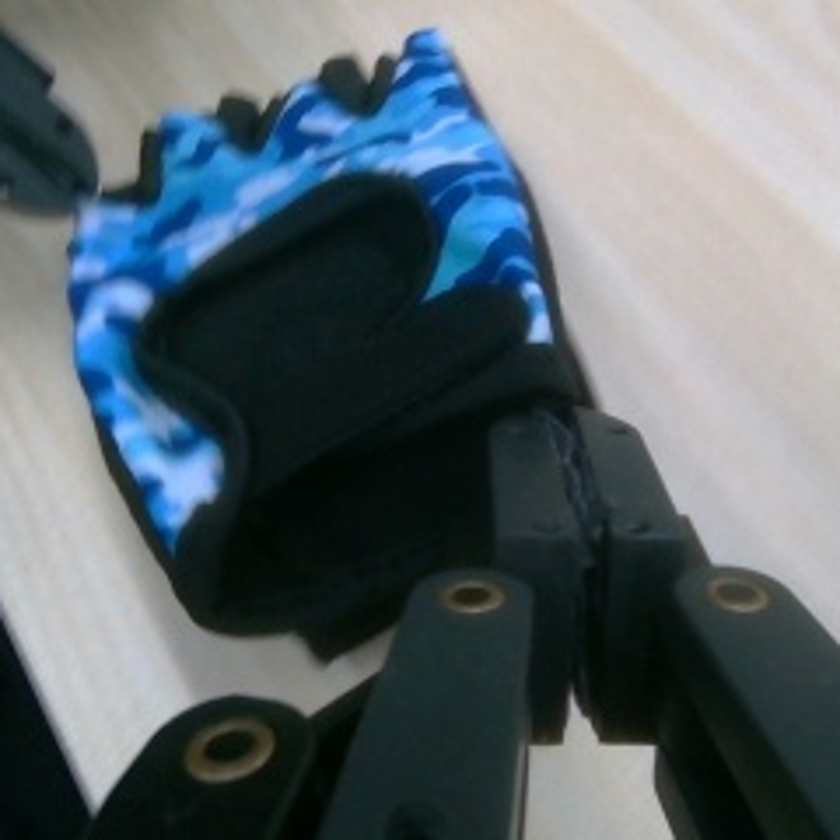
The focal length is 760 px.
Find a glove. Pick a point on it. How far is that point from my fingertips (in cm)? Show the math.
Where the fingertips would meet: pixel (545, 464), depth ≈ 11.2 cm
Glove: pixel (313, 299), depth ≈ 13.4 cm
Forward = object depth − fingertip depth = 13.4 − 11.2 = 2.2 cm
Right of the fingertips ≈ -3.9 cm
Down from the fingertips ≈ -2.8 cm
Total distance = √(forward² + right² + down²) = √(2.2² + (-3.9)² + (-2.8)²) = 5.3 cm
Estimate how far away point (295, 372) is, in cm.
12.5
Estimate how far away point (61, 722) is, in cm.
13.5
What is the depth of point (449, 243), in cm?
13.2
